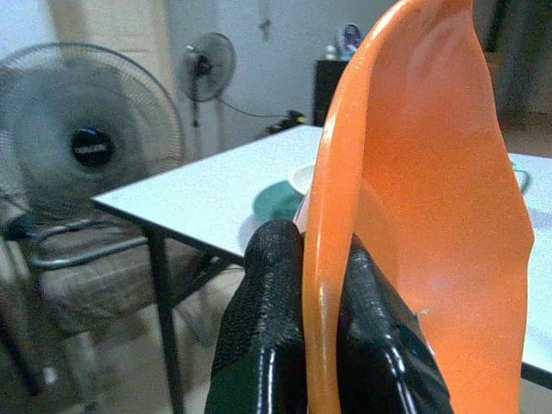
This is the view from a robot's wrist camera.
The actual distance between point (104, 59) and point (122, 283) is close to 52.1 centimetres.
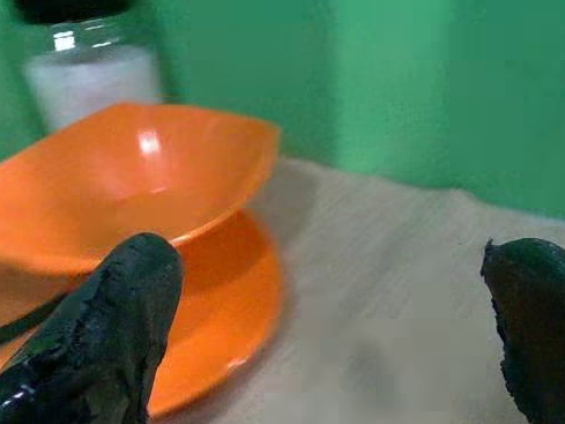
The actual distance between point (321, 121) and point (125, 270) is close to 33.2 centimetres.
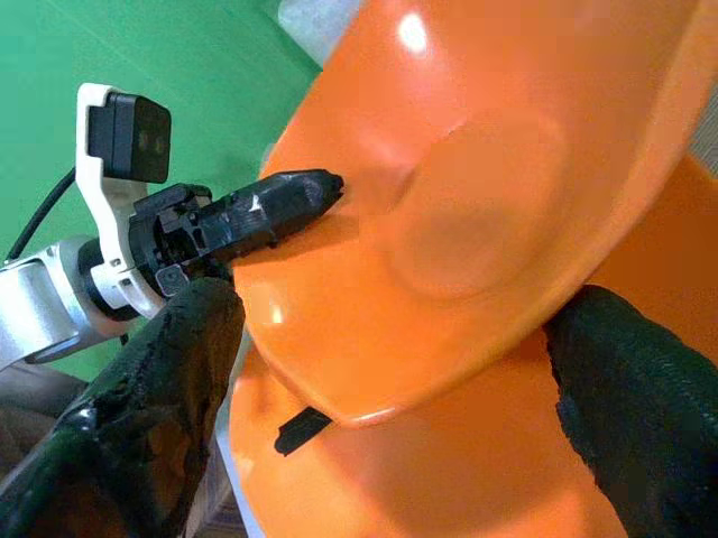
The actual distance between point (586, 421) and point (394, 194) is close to 16.3 centimetres.
